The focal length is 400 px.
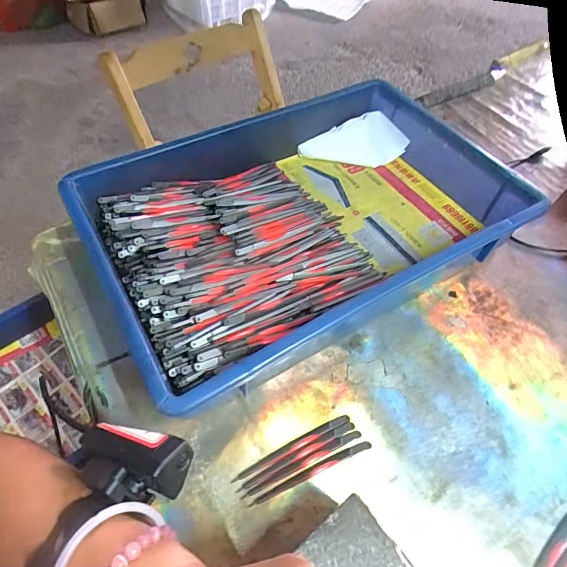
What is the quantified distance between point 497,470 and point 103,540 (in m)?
0.30

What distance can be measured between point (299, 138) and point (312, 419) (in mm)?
359

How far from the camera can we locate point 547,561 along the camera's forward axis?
29.5 cm

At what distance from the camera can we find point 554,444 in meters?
0.35

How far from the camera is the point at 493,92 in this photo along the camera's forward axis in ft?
2.28

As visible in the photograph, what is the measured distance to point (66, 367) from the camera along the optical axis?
2.213ft

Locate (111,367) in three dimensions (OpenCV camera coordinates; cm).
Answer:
(-16.0, 7.9, 37.7)

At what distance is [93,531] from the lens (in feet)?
0.71

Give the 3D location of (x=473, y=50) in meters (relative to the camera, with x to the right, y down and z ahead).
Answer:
(0.978, -1.199, 2.076)

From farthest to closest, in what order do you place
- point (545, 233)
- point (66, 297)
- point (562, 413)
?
point (545, 233) → point (66, 297) → point (562, 413)

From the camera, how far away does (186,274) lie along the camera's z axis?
375 millimetres

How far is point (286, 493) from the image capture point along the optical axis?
1.042ft

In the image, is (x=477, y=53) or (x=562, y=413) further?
(x=477, y=53)

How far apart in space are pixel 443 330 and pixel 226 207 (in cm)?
25.8

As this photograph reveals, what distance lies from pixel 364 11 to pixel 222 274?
8.125 ft

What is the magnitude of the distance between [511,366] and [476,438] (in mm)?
85

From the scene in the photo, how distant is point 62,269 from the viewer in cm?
44.2

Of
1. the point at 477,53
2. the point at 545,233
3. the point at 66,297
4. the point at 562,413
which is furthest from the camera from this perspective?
the point at 477,53

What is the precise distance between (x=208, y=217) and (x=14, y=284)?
91.8 centimetres

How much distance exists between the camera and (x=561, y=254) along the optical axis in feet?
1.57

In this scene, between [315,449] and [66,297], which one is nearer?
[315,449]

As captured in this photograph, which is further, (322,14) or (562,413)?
(322,14)

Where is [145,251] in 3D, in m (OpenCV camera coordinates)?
(-0.131, -0.030, 0.385)
